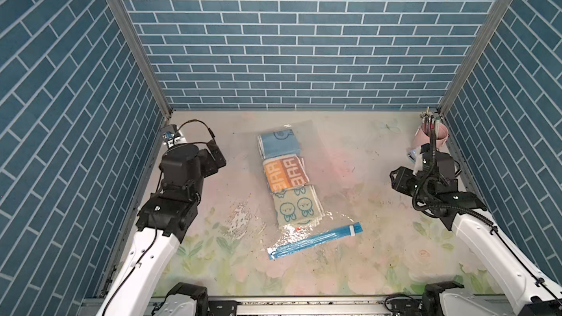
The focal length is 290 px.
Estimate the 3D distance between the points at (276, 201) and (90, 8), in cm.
77.6
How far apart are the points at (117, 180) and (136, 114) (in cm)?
25.0
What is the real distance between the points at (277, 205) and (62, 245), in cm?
55.7
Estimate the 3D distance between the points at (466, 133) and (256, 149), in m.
0.813
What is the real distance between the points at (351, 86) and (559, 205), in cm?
73.4
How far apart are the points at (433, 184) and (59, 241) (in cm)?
88.7
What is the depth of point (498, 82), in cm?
94.3
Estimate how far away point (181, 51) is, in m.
1.048
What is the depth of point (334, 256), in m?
0.858
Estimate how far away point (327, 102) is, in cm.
124.8
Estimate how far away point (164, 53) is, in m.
1.065
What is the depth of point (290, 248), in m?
0.865
